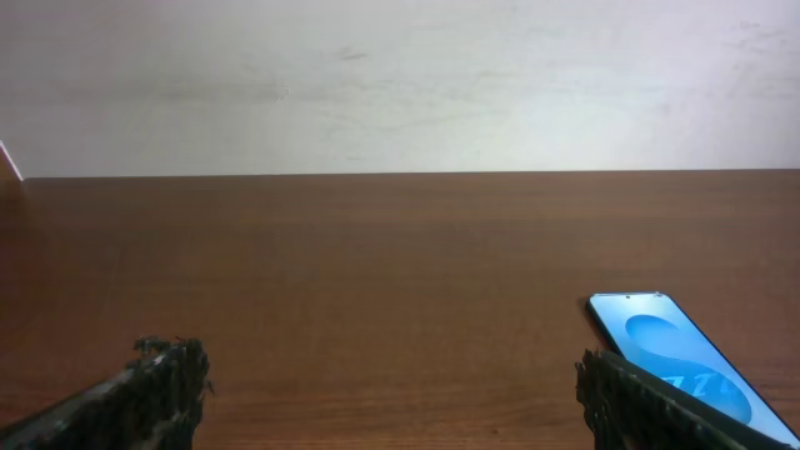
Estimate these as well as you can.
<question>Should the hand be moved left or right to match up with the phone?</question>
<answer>right</answer>
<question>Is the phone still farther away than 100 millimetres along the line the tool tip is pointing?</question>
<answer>yes</answer>
